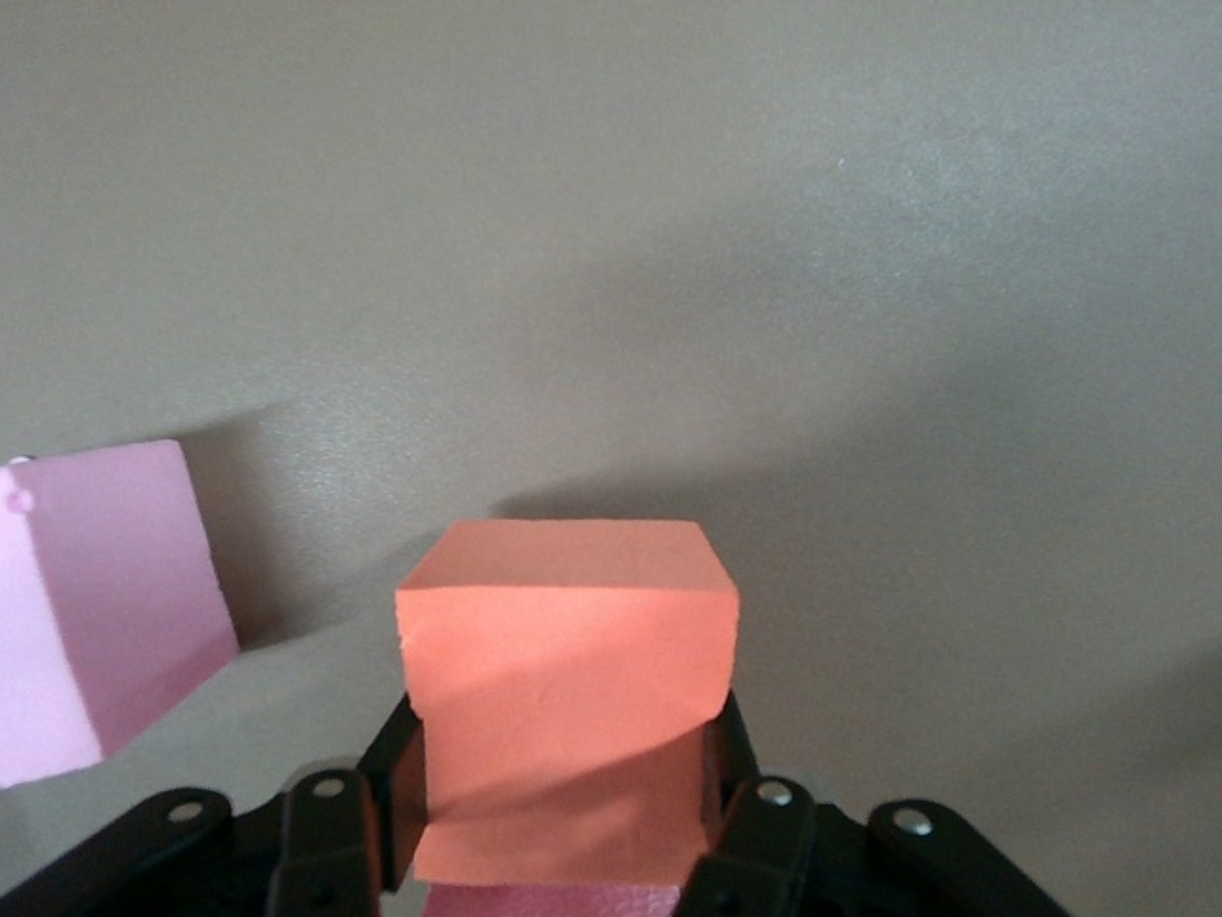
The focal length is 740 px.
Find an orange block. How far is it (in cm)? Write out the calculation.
Position in the image: (569, 644)
Endpoints: (413, 702), (722, 702)
Span in the image = 722 - 413 = 309 px
True span ≈ 5.7 cm
Depth = focal length * true span / span in the image = 740 * 5.7 / 309 = 13.7 cm
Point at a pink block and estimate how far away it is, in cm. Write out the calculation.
Position in the image: (117, 625)
Endpoints: (77, 455), (123, 746)
Span in the image = sqrt((123 - 77)^2 + (746 - 455)^2) = 295 px
True span ≈ 6.5 cm
Depth = focal length * true span / span in the image = 740 * 6.5 / 295 = 16.3 cm
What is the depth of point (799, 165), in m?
0.203
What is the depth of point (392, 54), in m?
0.195
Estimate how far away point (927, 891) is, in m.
0.095
